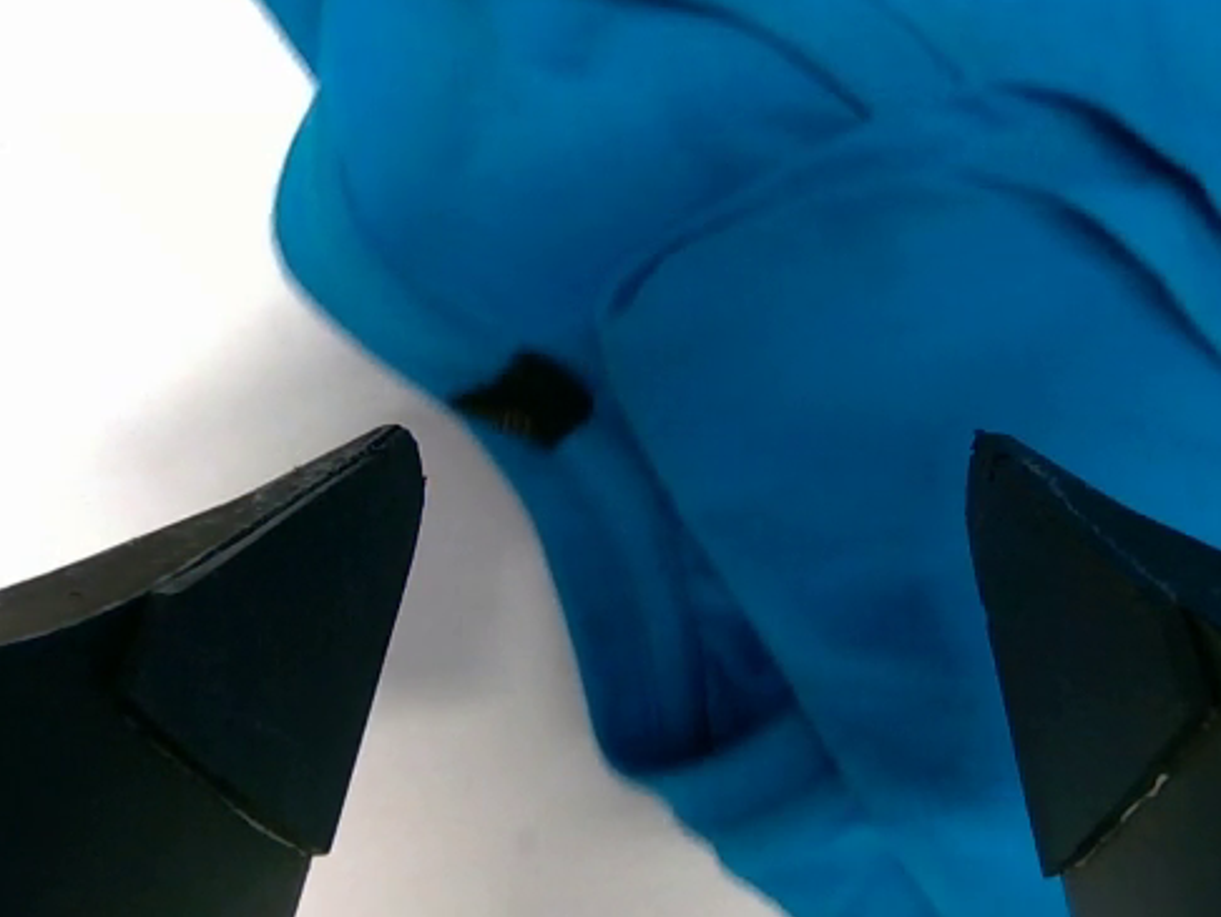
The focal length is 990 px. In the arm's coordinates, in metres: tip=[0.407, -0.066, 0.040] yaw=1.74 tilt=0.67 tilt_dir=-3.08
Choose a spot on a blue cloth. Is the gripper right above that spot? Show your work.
Blue cloth: pixel (875, 96)
Where the gripper would land: (684, 416)
Error right in the image ≈ 0.031 m
Error up in the image ≈ 0.052 m
Image right, in the arm's axes = (cos(yaw), sin(yaw)) = (cos(1.74), sin(1.74)) = (-0.168, 0.986)
Image up, in the arm's axes = (-sin(yaw), cos(yaw)) = (-0.986, -0.168)
Move = error right × image right + error up × image up = 0.031 × (-0.168, 0.986) + 0.052 × (-0.986, -0.168) = (-0.056, 0.022) m
Target = tip + move = (0.407, -0.066) + (-0.056, 0.022) = (0.351, -0.044) m
Length of the move = √((-0.056)² + 0.022²) = 0.060 m
Lined up (within 0.02 m)? 0.060 ≥ 0.02, so no
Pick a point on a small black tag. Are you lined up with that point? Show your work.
Small black tag: pixel (533, 403)
Where the gripper would land: (684, 416)
Error right in the image ≈ -0.025 m
Error up in the image ≈ 0.003 m
Image right, in the arm's axes = (cos(yaw), sin(yaw)) = (cos(1.74), sin(1.74)) = (-0.168, 0.986)
Image up, in the arm's axes = (-sin(yaw), cos(yaw)) = (-0.986, -0.168)
Move = error right × image right + error up × image up = -0.025 × (-0.168, 0.986) + 0.003 × (-0.986, -0.168) = (0.001, -0.025) m
Target = tip + move = (0.407, -0.066) + (0.001, -0.025) = (0.408, -0.091) m
Length of the move = √(0.001² + (-0.025)²) = 0.025 m
Lined up (within 0.02 m)? 0.025 ≥ 0.02, so no
